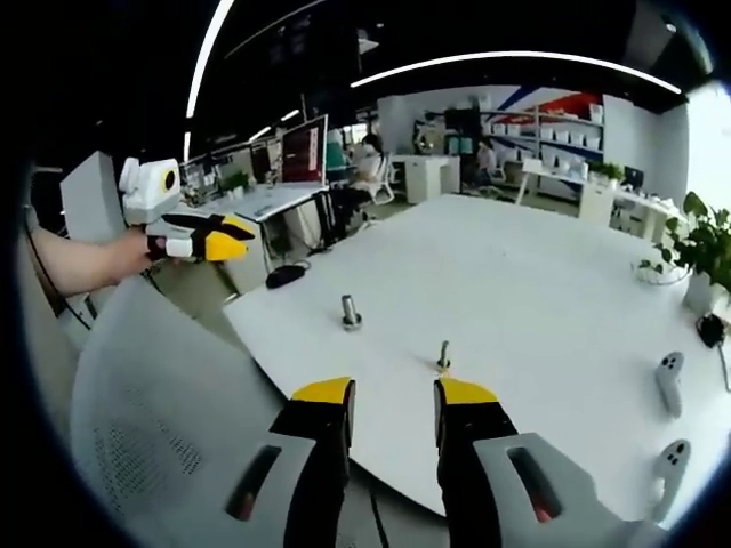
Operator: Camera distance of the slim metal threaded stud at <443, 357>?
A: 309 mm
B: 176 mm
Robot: A
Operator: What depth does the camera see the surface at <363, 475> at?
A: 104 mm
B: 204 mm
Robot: B
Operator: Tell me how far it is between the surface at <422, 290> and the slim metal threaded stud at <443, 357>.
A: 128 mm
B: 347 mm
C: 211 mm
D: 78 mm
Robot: C
